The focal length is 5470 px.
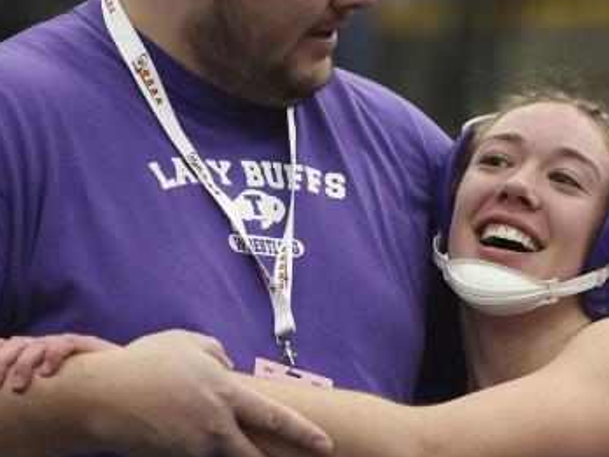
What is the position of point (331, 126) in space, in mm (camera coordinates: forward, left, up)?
(7537, -37, 140)

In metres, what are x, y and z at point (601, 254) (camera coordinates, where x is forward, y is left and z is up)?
(7.42, -0.40, -0.04)

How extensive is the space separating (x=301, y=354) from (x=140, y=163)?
0.32 meters

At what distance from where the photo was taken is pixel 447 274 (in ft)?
24.0

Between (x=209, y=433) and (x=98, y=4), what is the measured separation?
50.6 inches

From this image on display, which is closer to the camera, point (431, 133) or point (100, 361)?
point (100, 361)

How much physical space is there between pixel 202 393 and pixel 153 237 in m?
0.66

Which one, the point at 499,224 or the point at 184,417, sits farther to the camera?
the point at 499,224

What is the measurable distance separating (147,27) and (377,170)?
54 centimetres

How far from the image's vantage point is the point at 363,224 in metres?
7.35

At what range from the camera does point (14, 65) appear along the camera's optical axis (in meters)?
6.96

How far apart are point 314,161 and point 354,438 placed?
875mm

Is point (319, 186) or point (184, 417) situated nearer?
point (184, 417)

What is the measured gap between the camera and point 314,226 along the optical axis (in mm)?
7168

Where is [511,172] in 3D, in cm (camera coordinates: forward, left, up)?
(743, -28, 8)

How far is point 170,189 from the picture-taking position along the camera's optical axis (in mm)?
6947

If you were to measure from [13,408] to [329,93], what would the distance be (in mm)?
1554

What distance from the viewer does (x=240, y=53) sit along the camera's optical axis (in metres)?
7.07

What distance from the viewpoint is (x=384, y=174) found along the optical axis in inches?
301

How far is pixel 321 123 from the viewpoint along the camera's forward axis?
7.51 m

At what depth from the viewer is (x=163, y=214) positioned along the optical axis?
689cm
